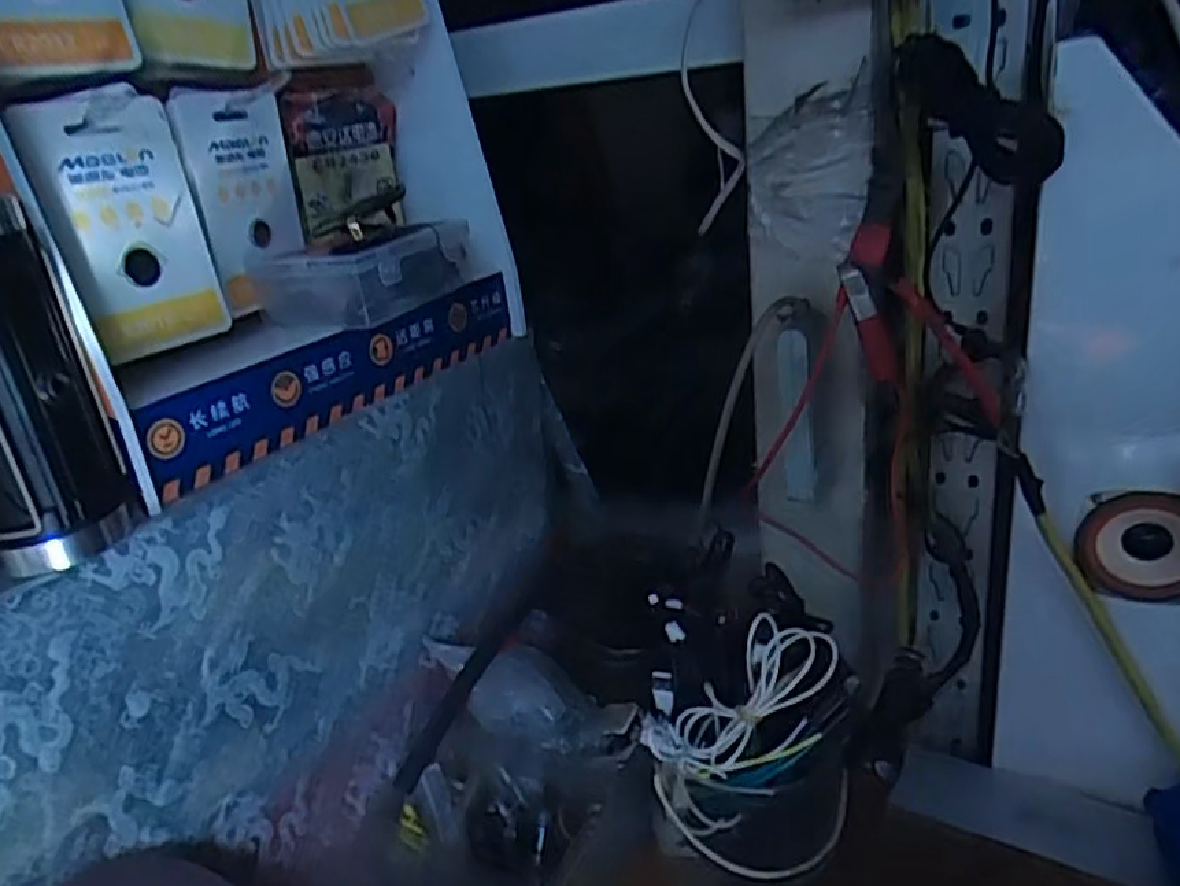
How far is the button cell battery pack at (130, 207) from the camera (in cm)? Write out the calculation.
Opposite edges: (76, 92), (164, 352)
Actual size ≈ 14.4 cm
Apparent size = sqrt((164 - 76)^2 + (352 - 92)^2) = 274 px
Focal length ≈ 850 px
Depth = focal length * actual size / apparent size = 850 * 14.4 / 274 = 44.7 cm
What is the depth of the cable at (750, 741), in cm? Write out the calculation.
Opposite edges: (759, 612), (760, 882)
Actual size ≈ 16.2 cm
Apparent size = sqrt((760 - 759)^2 + (882 - 612)^2) = 270 px
Depth = focal length * actual size / apparent size = 850 * 16.2 / 270 = 51.0 cm
